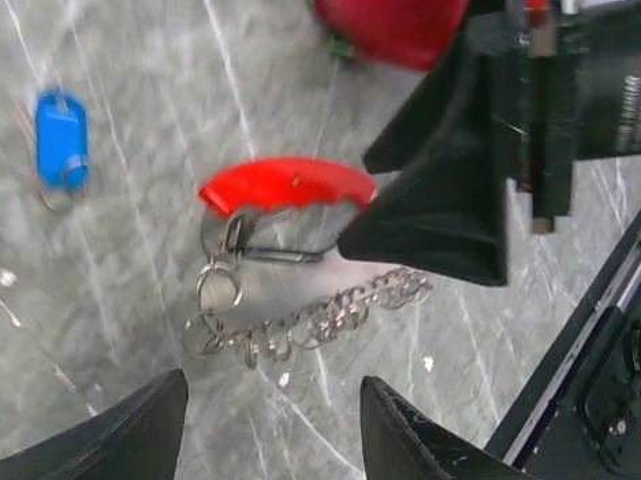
The distance between the lens and the red clip at (283,182) is 0.29m.
Looking through the camera, the blue-headed key is about 0.25m away.
In reality, the blue-headed key is 0.02m wide.
The distance from the blue-headed key at (62,116) to the red clip at (283,182) is 0.11m.
